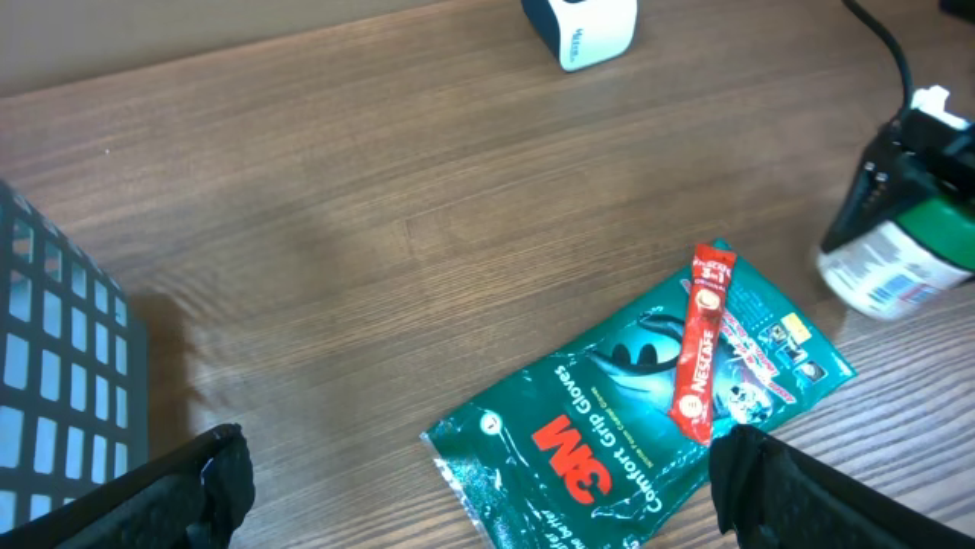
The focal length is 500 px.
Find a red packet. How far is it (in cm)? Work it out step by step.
Position in the image: (712, 266)
Edges: (688, 436), (714, 247)
Apparent span = √((714 − 688)² + (436 − 247)²) = 191 px
Real span ≈ 14.9 cm
Depth = focal length × real span / apparent span = 500 × 14.9 / 191 = 39.0 cm
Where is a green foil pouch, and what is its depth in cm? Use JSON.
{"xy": [570, 464], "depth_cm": 32.8}
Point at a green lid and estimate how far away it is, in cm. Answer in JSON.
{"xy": [936, 221], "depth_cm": 29.4}
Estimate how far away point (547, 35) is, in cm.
51.8
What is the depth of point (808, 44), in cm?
53.8
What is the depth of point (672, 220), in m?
0.436
